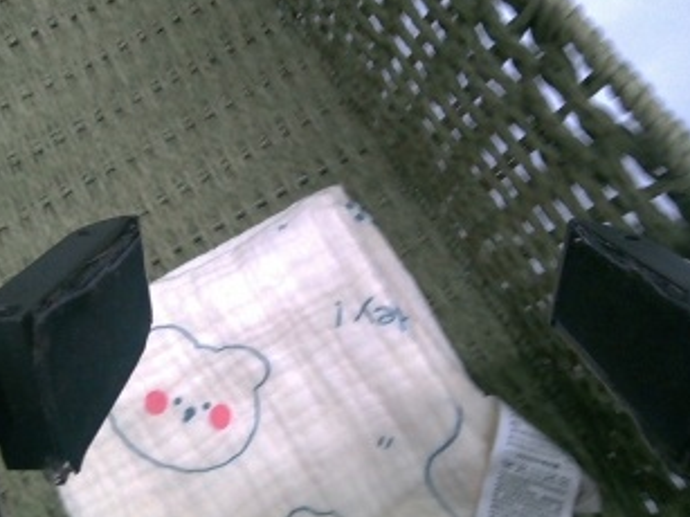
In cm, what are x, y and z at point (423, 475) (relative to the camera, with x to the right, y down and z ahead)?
(2.8, 7.7, 17.5)

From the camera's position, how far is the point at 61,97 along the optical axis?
216 millimetres

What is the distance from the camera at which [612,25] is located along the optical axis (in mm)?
262

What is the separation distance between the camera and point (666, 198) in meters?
0.114

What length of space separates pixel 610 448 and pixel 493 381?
0.048 metres

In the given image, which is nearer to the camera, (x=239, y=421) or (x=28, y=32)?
(x=239, y=421)

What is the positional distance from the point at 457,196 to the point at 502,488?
0.106 m

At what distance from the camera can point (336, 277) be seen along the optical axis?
0.597 feet

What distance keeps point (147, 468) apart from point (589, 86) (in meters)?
0.176

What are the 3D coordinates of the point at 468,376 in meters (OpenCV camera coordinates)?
(0.046, 0.044, 0.185)

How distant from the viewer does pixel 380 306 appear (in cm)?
18.1

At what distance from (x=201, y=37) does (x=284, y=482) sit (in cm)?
20.1

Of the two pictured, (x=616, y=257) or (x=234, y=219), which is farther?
(x=234, y=219)

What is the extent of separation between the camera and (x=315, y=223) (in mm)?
186

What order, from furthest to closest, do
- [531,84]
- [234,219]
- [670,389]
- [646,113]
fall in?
1. [234,219]
2. [531,84]
3. [646,113]
4. [670,389]

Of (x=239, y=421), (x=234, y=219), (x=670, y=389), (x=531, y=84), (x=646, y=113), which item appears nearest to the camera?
(x=670, y=389)

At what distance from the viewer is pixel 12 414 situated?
2.51 inches

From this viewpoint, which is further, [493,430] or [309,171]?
[309,171]

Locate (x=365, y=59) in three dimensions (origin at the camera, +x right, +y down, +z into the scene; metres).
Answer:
(0.008, -0.080, 0.197)

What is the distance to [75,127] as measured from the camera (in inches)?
8.38

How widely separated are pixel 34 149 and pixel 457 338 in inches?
7.96

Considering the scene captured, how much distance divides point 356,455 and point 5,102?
0.216m

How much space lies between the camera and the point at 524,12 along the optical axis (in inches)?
4.77
